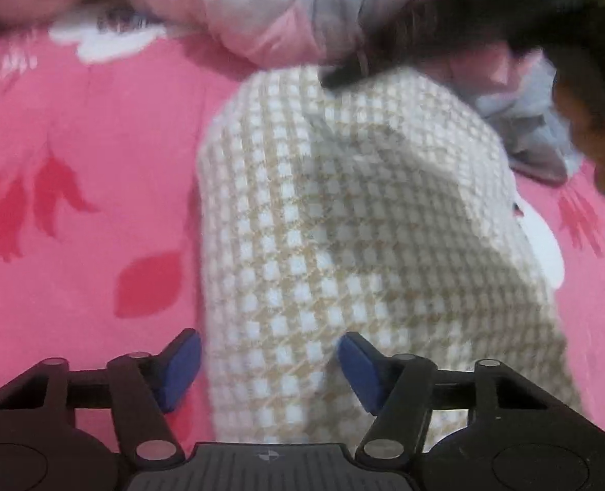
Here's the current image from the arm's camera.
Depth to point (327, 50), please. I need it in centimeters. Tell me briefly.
About 29.0cm.
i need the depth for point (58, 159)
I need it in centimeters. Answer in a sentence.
I'd estimate 26.8cm.
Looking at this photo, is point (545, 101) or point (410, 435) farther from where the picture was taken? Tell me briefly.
Point (545, 101), I'd say.
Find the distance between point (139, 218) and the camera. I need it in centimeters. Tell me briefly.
Somewhere near 25.9cm.
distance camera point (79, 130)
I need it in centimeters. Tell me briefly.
Somewhere near 28.8cm.
